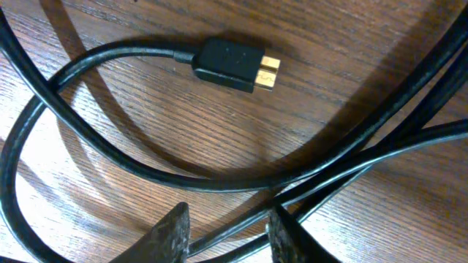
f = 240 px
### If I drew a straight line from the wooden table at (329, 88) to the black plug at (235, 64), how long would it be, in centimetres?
3.8 cm

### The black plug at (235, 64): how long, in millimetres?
27 mm

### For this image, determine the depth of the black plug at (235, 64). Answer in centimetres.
7.8 cm

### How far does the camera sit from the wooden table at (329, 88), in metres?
0.089 m

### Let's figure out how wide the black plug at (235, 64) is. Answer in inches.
0.6 in

